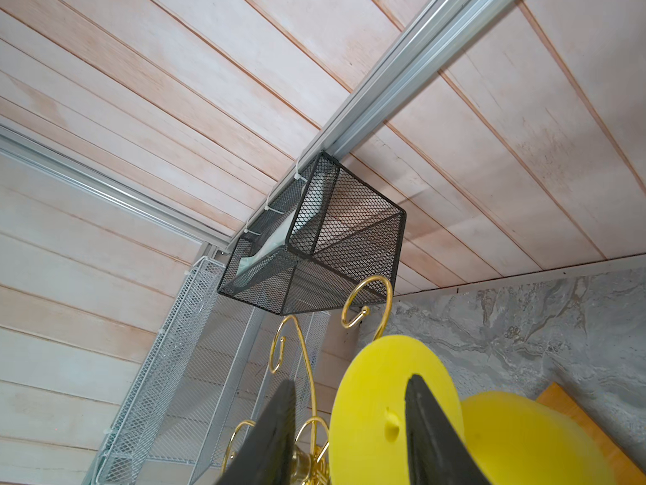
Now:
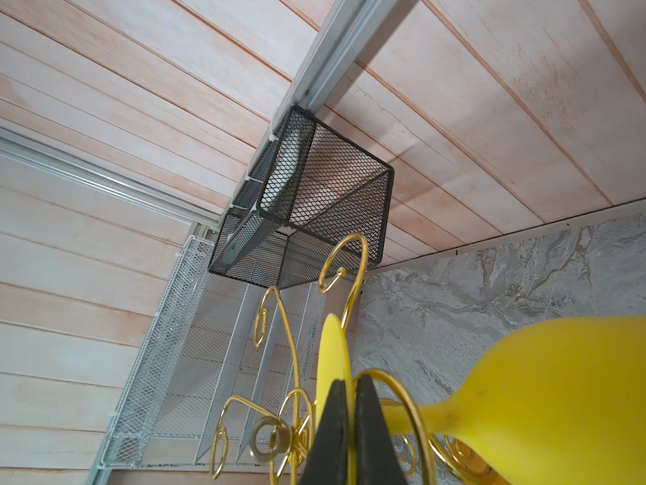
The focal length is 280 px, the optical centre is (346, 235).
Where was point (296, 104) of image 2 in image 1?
[324, 151]
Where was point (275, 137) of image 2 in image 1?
[301, 177]
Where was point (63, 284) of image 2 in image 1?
[73, 295]
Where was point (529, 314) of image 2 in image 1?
[527, 357]
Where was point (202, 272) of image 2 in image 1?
[211, 292]
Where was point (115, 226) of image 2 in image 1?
[130, 241]
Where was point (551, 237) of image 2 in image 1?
[548, 284]
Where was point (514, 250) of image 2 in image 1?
[513, 293]
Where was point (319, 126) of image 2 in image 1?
[341, 170]
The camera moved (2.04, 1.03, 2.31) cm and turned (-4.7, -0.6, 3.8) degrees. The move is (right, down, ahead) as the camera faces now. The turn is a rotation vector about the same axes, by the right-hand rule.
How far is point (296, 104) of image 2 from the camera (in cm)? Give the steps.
In image 1: (324, 151)
Lens distortion: small, but non-square pixels can throw off triangulation
Depth by eye ≈ 26.9 cm
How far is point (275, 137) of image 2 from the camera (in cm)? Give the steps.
In image 1: (301, 177)
Lens distortion: small, but non-square pixels can throw off triangulation
Depth by eye ≈ 30.1 cm
